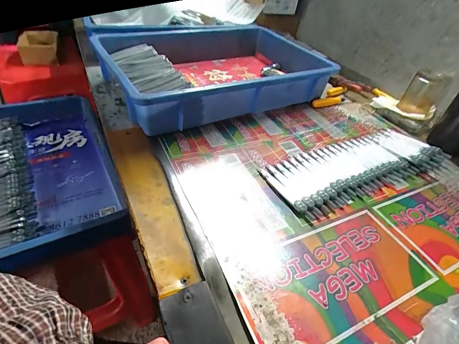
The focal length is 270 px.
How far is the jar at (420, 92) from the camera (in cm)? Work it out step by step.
Edge pixels: (396, 107), (451, 77)
Real span ≈ 12.5 cm
Apparent span = sqrt((451 - 396)^2 + (107 - 77)^2) = 63 px
Distance from the camera = focal length * real span / apparent span = 270 * 12.5 / 63 = 53.6 cm
